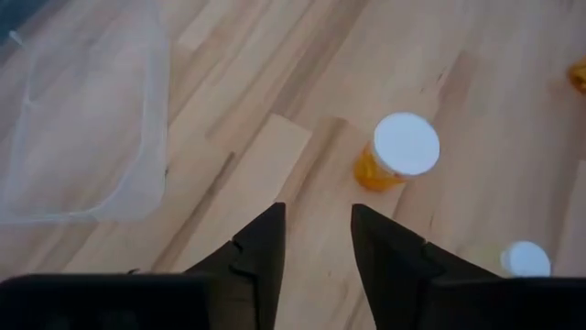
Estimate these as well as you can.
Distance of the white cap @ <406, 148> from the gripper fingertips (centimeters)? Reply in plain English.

Approximately 11.3 centimeters.

